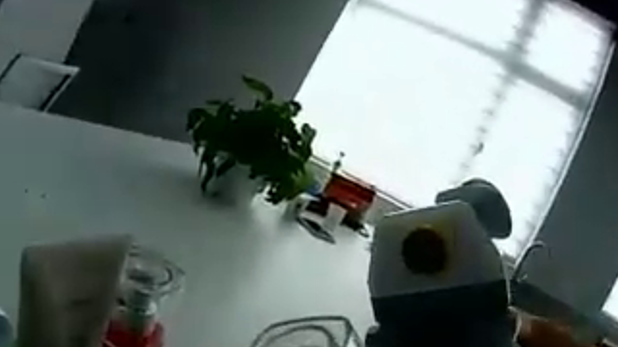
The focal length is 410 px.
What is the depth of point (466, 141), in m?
2.433
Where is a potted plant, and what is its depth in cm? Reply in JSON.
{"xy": [253, 147], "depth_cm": 102.6}
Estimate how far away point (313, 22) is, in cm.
253.5
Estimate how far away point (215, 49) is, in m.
2.671
